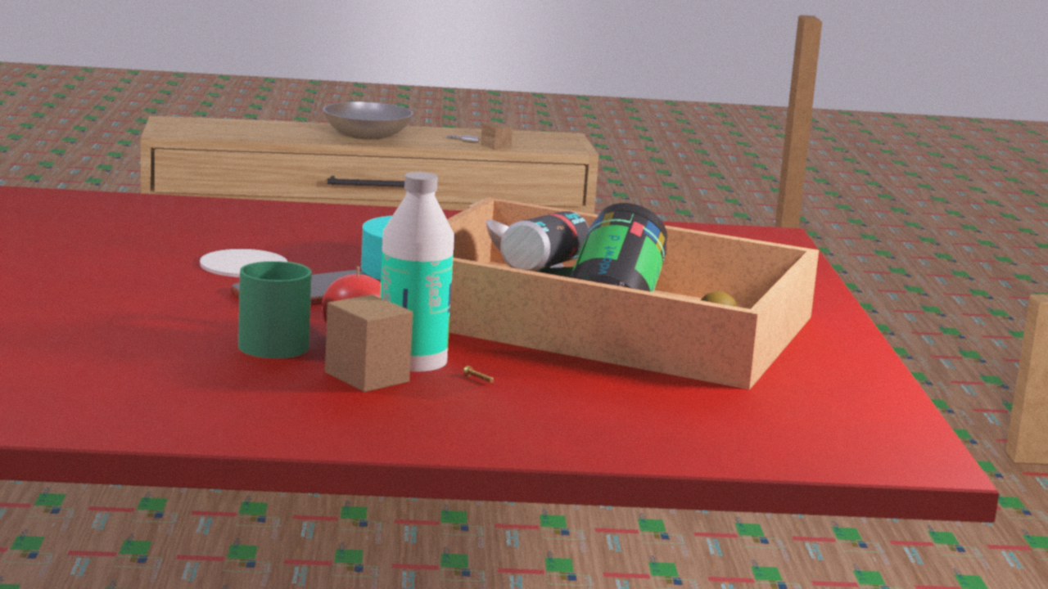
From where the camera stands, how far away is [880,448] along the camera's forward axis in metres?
1.551

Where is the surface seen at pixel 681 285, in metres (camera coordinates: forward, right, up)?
(1.944, 0.173, 0.009)

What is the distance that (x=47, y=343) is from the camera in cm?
166.9

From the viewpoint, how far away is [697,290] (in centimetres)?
193.8

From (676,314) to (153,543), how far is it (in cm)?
124.5

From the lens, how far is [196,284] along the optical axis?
1.877 meters

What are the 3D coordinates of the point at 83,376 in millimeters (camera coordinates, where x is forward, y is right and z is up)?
(1591, -395, -74)

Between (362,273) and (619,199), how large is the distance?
302.1cm

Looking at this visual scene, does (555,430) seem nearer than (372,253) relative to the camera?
Yes

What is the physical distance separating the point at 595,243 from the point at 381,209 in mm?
526

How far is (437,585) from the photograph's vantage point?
2.582 m

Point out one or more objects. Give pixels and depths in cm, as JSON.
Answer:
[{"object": "box", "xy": [368, 342], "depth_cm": 158.7}, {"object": "bottle", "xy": [420, 269], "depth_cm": 163.3}]

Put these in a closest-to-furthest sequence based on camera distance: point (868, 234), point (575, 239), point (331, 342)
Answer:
point (331, 342) → point (575, 239) → point (868, 234)

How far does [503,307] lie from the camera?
1749 millimetres

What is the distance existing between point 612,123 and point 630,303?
4245 millimetres

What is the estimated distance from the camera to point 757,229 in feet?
7.399

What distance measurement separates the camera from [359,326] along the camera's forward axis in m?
1.589

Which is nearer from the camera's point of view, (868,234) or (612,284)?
(612,284)
